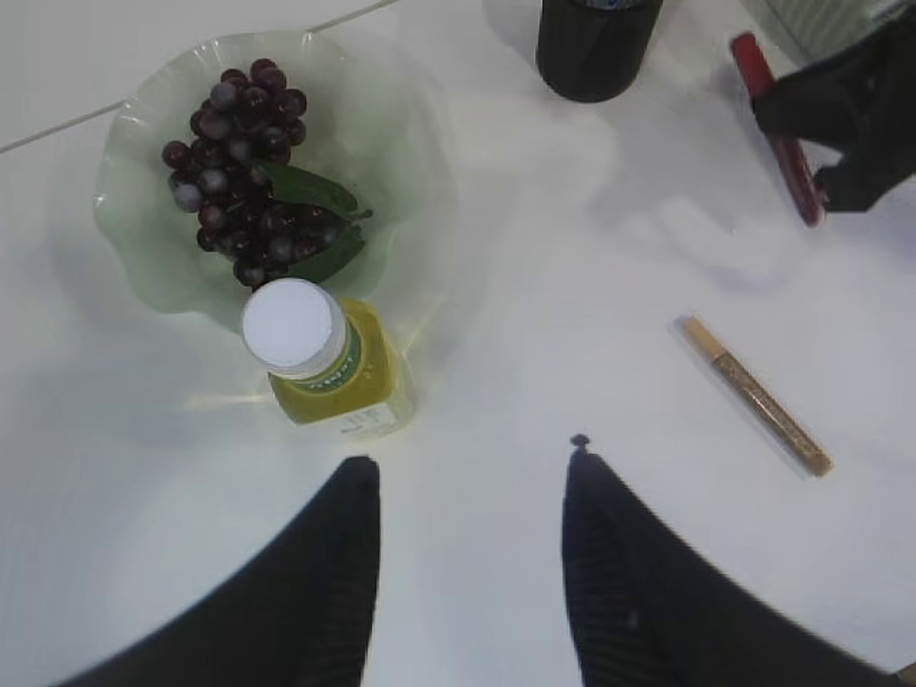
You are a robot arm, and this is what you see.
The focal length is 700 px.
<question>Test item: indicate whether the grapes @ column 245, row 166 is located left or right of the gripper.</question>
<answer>Left.</answer>
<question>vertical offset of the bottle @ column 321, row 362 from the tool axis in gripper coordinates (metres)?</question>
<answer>0.050 meters down.</answer>
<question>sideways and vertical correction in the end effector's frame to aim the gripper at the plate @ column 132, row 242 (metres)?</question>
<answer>0.220 meters left and 0.048 meters down.</answer>
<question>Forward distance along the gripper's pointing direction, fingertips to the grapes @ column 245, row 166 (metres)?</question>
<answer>0.373 meters.</answer>
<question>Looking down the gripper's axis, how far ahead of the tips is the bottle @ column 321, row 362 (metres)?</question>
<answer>0.169 meters.</answer>
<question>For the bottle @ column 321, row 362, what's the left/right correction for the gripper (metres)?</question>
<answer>0.061 meters left.</answer>
